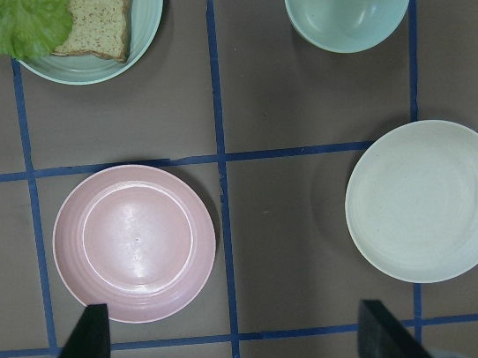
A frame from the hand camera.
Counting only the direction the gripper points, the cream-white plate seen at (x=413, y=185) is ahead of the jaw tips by 35.5 cm.
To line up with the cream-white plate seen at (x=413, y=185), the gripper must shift right.
